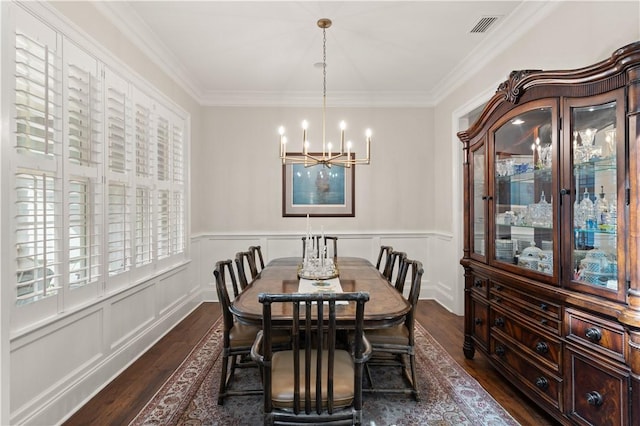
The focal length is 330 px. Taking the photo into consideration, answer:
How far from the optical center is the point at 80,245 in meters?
2.32

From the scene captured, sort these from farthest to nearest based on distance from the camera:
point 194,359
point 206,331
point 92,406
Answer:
point 206,331 → point 194,359 → point 92,406

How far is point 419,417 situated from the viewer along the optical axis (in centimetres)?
215

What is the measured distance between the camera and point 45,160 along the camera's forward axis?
1.98m

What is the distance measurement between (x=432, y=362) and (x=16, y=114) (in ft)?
11.1

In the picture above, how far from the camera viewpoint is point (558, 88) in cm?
191

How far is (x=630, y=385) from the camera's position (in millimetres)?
1500

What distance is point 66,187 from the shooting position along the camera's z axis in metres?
2.14

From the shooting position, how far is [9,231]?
1.73 metres

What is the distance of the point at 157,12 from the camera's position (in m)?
2.79

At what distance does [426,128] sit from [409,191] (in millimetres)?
960

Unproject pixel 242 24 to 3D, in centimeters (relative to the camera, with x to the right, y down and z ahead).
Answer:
(-69, -168, 296)

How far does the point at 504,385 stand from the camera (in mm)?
2533

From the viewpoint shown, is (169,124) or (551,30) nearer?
(551,30)

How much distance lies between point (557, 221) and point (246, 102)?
410 cm

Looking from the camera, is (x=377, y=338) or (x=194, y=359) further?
(x=194, y=359)

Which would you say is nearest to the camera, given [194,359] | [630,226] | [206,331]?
[630,226]

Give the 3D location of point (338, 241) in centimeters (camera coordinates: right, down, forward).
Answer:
(27, 42, 487)

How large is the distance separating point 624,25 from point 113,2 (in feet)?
11.4

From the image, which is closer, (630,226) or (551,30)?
(630,226)

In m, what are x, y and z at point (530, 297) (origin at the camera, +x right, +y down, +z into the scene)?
(1.34, 0.54, 2.11)

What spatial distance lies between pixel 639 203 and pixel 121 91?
3.50 metres

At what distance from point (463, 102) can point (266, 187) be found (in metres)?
2.81
